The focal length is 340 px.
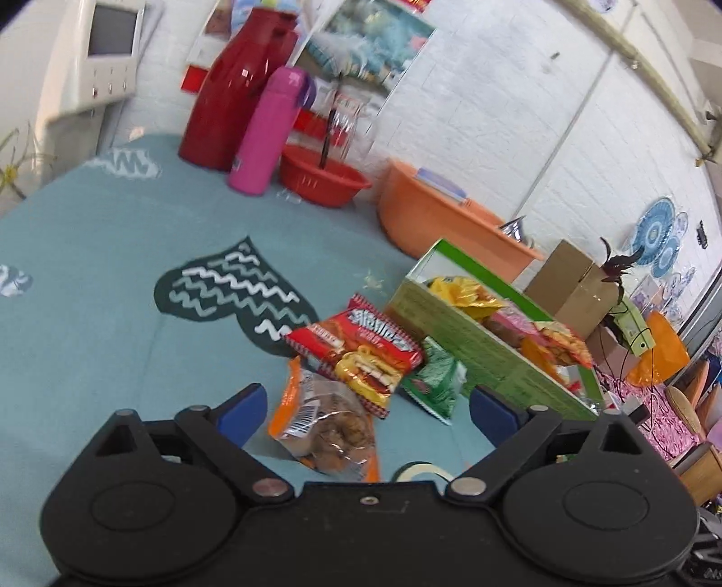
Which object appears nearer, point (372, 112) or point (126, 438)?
point (126, 438)

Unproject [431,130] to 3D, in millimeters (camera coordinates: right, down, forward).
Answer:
(126, -371, 621)

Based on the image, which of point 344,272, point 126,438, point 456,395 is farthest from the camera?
point 344,272

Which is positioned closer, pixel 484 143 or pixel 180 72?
pixel 180 72

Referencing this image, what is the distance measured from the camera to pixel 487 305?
30.2cm

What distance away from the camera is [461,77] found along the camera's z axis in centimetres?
55.4

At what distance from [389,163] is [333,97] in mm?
203

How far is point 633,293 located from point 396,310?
1.340 meters

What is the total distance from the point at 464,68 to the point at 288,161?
0.415 m

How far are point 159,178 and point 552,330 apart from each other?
52.2 cm

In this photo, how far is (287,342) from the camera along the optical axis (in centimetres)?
23.6

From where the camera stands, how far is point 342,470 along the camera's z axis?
17.8 centimetres

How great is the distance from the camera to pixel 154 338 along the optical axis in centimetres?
18.9

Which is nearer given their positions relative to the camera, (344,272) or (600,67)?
(344,272)

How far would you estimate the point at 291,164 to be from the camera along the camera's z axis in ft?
1.609

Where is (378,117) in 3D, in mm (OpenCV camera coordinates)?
(15, -378, 587)

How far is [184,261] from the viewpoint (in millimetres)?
262

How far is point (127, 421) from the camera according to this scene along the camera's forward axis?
0.075m

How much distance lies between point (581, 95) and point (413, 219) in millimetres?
614

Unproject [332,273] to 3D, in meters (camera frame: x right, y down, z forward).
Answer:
(-0.043, -0.040, 0.373)

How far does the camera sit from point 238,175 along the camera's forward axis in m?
0.418

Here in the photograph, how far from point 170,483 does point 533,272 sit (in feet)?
3.340

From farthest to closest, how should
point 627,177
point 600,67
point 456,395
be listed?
point 627,177
point 600,67
point 456,395
